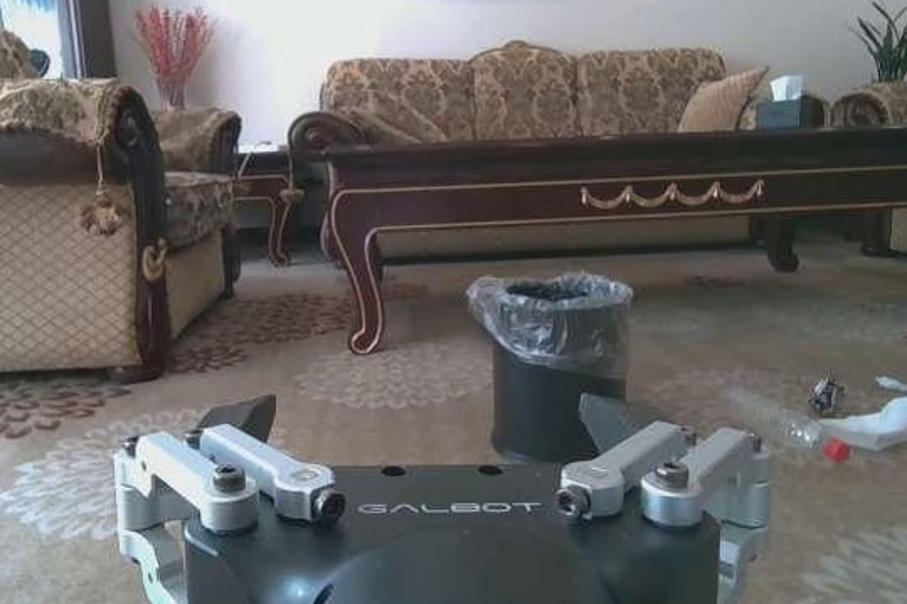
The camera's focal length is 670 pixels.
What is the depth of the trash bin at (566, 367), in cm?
103.5
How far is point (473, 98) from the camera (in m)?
3.36
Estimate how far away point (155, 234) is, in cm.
151.5
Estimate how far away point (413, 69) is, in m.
3.34
